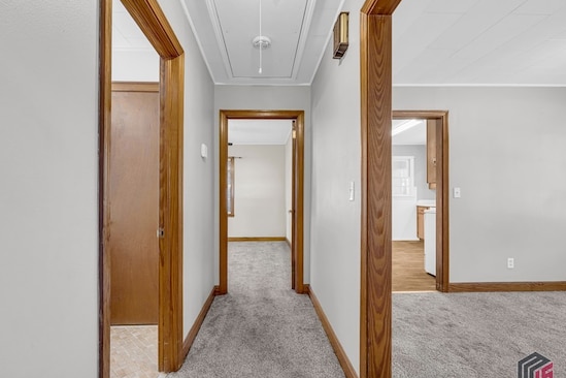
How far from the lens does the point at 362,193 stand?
1.53 m

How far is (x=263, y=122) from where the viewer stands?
205 inches

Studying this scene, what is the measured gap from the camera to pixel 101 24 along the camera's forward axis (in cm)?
96

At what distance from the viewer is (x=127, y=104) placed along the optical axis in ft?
7.85

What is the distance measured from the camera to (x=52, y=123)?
74 cm

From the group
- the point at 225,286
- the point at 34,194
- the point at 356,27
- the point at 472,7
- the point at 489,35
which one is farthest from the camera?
the point at 225,286

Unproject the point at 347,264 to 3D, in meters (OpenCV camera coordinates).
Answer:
(0.40, 0.48, 1.82)

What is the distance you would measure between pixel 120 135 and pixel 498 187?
4016mm

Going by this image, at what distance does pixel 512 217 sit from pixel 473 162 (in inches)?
30.5

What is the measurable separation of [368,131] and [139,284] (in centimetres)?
217

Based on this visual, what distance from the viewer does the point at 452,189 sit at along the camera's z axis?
3.41 meters

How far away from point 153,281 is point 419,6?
290cm

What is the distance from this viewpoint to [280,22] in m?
2.12

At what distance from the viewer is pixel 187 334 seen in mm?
1996

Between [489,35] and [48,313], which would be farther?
[489,35]

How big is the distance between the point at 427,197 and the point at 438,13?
5.91m

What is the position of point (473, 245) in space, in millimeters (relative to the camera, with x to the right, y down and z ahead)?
(2188, 652, 3413)

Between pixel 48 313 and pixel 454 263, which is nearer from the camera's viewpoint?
pixel 48 313

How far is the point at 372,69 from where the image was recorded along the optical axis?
4.84 feet

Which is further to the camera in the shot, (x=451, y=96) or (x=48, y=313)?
(x=451, y=96)

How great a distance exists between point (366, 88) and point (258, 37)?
125 centimetres

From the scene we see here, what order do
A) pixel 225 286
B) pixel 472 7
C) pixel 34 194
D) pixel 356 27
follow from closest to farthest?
pixel 34 194, pixel 356 27, pixel 472 7, pixel 225 286

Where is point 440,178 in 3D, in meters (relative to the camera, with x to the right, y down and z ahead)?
(1.82, -0.12, 3.43)
